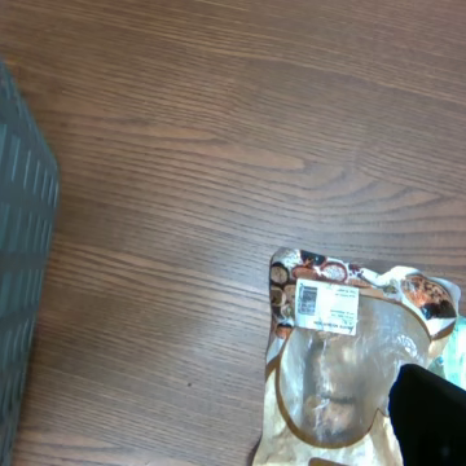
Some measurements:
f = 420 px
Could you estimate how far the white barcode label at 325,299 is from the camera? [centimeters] Its depth is about 34.0 centimeters.
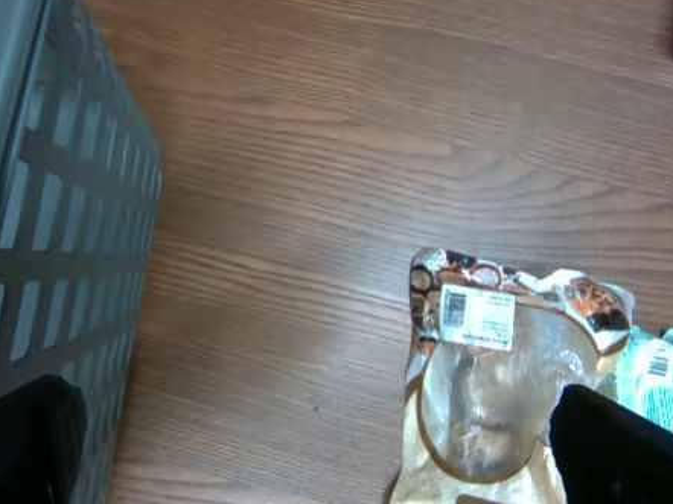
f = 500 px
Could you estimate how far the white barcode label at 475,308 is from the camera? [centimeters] Its depth is about 34.0 centimeters.
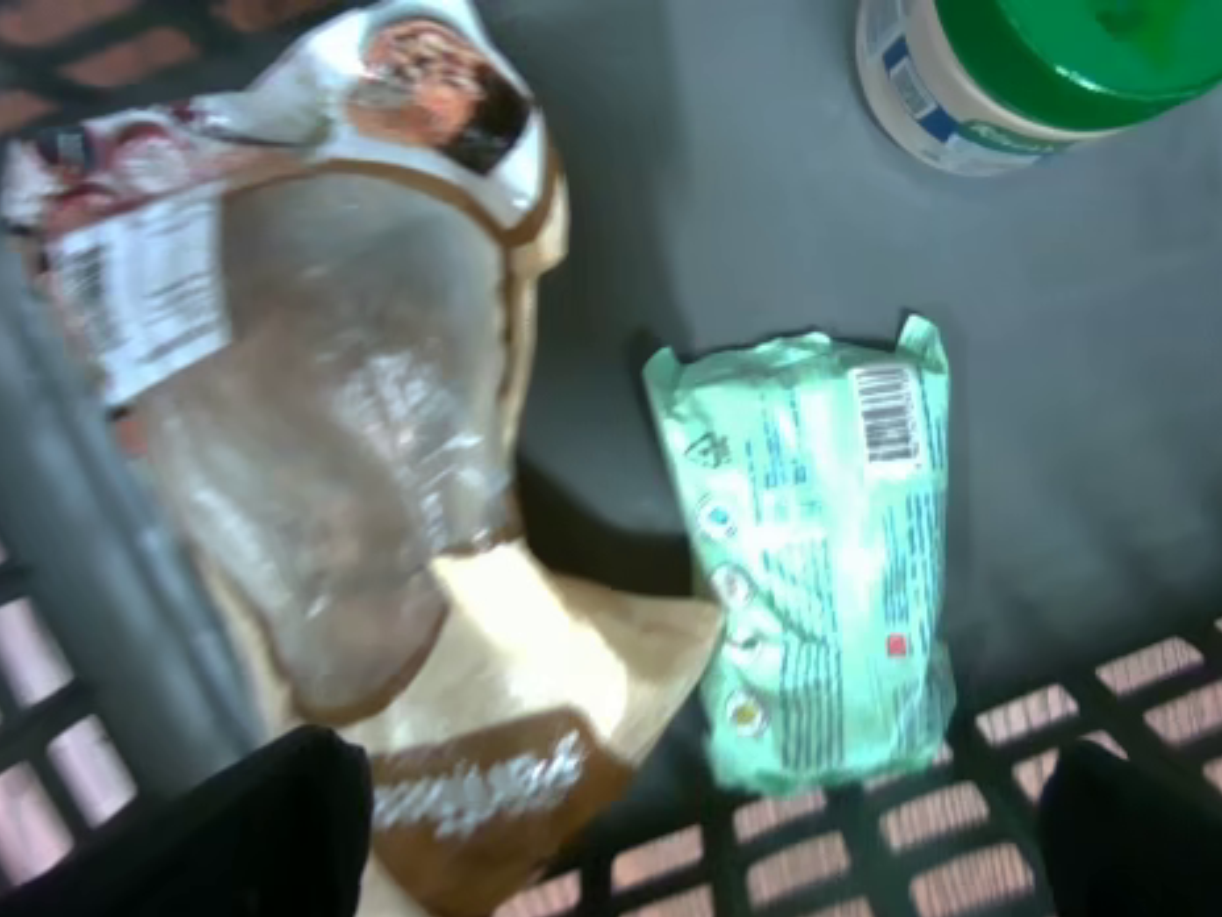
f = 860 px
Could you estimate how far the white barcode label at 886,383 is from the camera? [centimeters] Its depth is about 21.6 centimeters.
